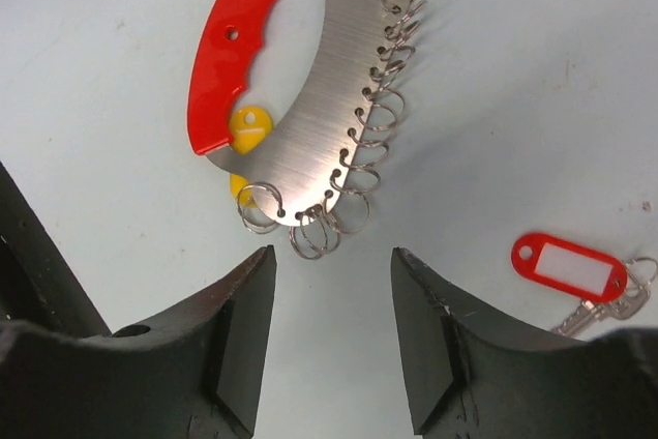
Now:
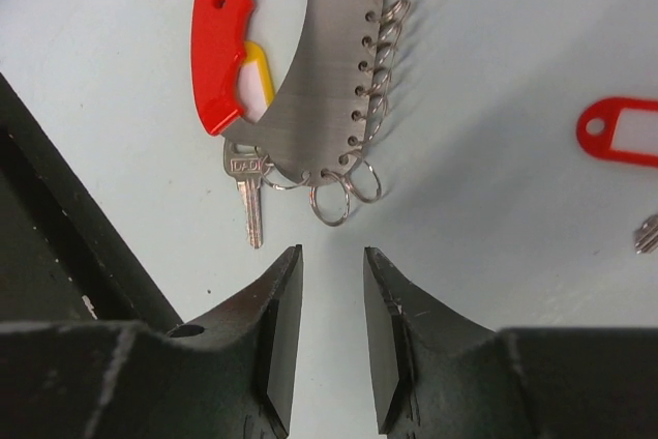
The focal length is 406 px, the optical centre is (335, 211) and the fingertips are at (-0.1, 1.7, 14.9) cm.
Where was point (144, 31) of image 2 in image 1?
[134, 82]
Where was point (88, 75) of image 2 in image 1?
[62, 110]
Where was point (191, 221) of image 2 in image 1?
[160, 276]
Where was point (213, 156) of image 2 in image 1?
[193, 217]
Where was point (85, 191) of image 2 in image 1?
[38, 223]
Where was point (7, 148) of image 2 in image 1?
out of view
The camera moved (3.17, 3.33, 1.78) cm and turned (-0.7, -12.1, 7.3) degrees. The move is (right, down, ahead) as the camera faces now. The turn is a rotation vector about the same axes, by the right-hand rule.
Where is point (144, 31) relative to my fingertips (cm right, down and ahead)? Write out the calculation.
Match in image 1: (134, 82)
Lens distortion: small
With the camera's turn undone = (134, 82) rotated by (0.7, 12.1, -7.3) degrees = (218, 106)
Parallax in y = 106 − 31 = 75 px
Pixels from centre = 106 − 211 = -105 px
Depth = (focal length × move down − pixels from centre × move ahead) / parallax = (406 × 3.33 − (-105) × 1.78) / 75 = (1351.98 − (-186.9)) / 75 = 1538.88 / 75 = 20.5 cm
Right of the camera ≈ -9.8 cm
Down from the camera ≈ -9.2 cm
Offset = (right, down, depth) − fingertips = (-9.8, -9.2, 20.5) − (-0.1, 1.7, 14.9) = (-9.7, -10.9, 5.6) cm
Would closing now pinch that exact spot? no
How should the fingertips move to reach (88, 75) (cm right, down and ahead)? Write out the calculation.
Match in image 1: (62, 110)
Lens distortion: small
With the camera's turn undone = (62, 110) rotated by (0.7, 12.1, -7.3) degrees = (163, 143)
Parallax in x = 163 − 88 = 75 px
Pixels from centre = 163 − 335 = -172 px
Depth = (focal length × move right − pixels from centre × move ahead) / parallax = (406 × 3.17 − (-172) × 1.78) / 75 = (1287.02 − (-306.16)) / 75 = 1593.18 / 75 = 21.2 cm
Right of the camera ≈ -13.1 cm
Down from the camera ≈ -7.3 cm
Offset = (right, down, depth) − fingertips = (-13.1, -7.3, 21.2) − (-0.1, 1.7, 14.9) = (-13.0, -9.0, 6.3) cm
Would closing now pinch that exact spot? no
